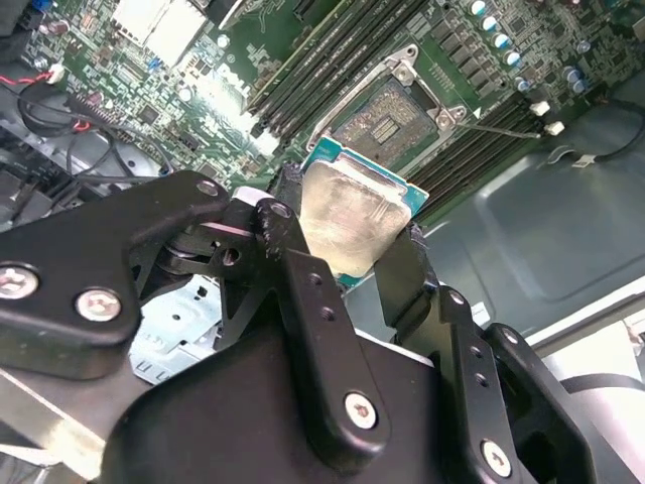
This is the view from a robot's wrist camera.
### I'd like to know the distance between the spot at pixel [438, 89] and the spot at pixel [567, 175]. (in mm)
105 millimeters

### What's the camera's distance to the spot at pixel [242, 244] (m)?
0.106 meters

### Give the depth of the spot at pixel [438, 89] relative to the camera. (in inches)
10.8 inches

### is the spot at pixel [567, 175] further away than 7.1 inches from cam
yes

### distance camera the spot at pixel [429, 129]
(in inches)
11.4 inches

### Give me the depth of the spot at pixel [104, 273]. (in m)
0.065 meters

